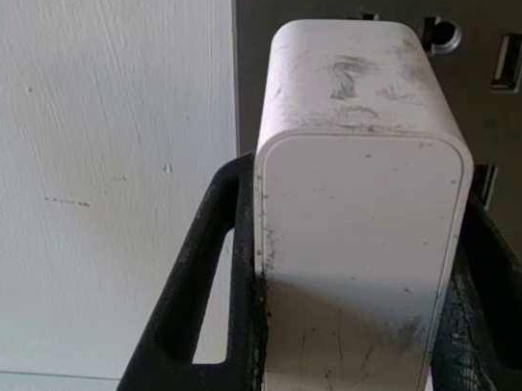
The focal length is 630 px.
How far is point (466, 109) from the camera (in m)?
0.15
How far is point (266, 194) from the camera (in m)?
0.09
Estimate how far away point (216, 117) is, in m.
0.17
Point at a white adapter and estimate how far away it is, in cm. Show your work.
Position in the image: (361, 170)
Endpoints: (255, 215), (460, 219)
Size in pixels = √((460 − 255)² + (219 − 215)²) = 205 px
Physical size ≈ 2.9 cm
Distance = focal length × physical size / size in pixels = 630 × 2.9 / 205 = 8.9 cm
